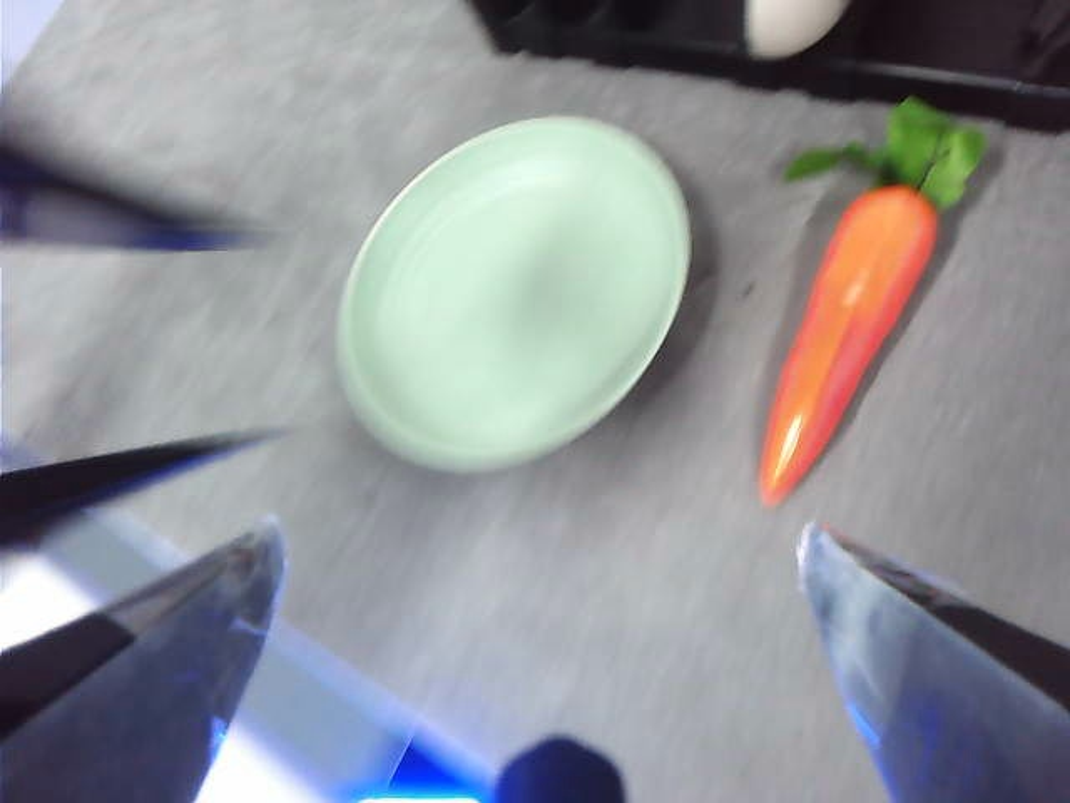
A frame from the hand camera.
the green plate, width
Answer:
21.8 cm
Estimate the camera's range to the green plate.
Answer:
42.4 cm
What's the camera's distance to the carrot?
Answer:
31.9 cm
